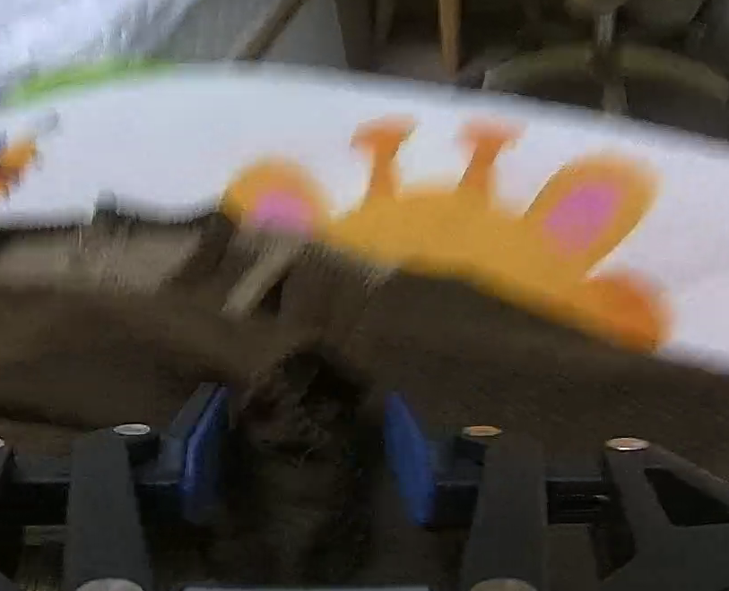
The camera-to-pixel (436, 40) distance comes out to 160.0 centimeters.
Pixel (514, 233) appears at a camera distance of 25.0 centimeters.
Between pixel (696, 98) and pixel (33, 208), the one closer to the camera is pixel (33, 208).
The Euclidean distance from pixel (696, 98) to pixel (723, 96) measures 7.8 centimeters.
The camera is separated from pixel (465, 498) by 9.2 centimeters.
